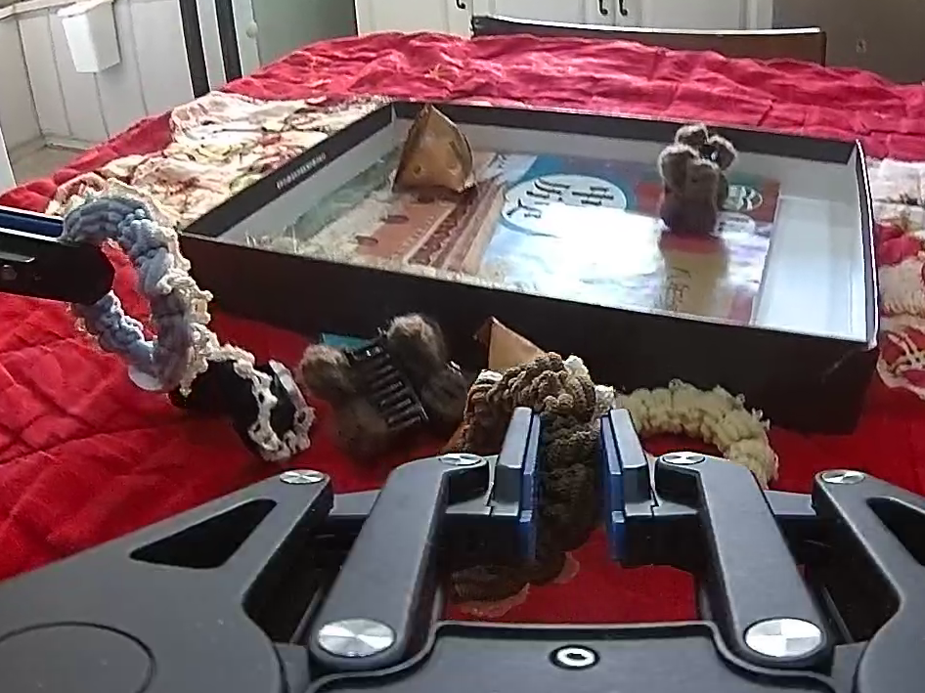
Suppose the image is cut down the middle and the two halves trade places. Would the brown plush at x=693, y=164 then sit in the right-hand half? No
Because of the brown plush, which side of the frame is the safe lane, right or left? Left
